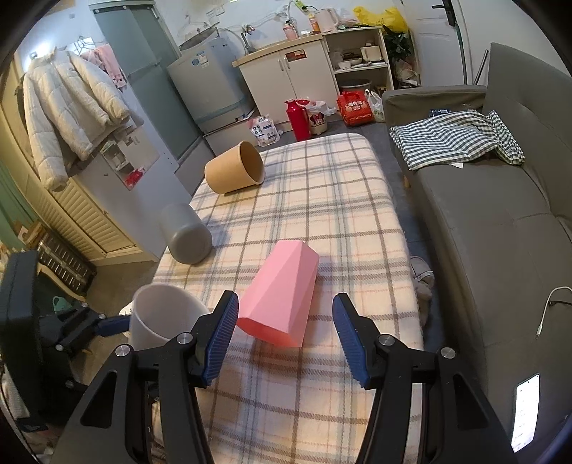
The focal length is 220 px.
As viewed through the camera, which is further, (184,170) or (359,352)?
(184,170)

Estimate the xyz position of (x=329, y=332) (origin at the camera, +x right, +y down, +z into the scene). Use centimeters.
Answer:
(4.2, 9.1, 20.0)

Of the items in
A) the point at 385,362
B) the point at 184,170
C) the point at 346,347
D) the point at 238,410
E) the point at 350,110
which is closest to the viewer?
the point at 385,362

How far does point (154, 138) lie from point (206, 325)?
168.7 cm

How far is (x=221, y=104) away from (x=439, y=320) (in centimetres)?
203.4

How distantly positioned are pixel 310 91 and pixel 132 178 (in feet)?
4.830

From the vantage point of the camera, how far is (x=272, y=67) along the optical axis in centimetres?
135.8

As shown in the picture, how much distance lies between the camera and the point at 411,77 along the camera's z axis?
4.460 ft

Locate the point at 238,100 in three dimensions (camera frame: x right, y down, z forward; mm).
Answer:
(-401, -1162, 1551)

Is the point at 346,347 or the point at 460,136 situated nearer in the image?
the point at 346,347

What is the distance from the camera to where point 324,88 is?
1.459m

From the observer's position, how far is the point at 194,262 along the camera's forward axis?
1.043ft

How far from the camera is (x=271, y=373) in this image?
0.191m

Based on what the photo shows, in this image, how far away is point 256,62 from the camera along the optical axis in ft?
4.356

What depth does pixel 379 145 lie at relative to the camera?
4.155 feet

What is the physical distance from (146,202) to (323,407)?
1.450m

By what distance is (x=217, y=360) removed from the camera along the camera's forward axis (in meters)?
0.079

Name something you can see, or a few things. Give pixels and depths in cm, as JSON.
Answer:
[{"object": "pink cup", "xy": [281, 293], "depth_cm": 18.2}, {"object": "plaid table", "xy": [333, 214], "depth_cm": 29.6}, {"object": "grey cup", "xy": [186, 234], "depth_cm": 28.8}]
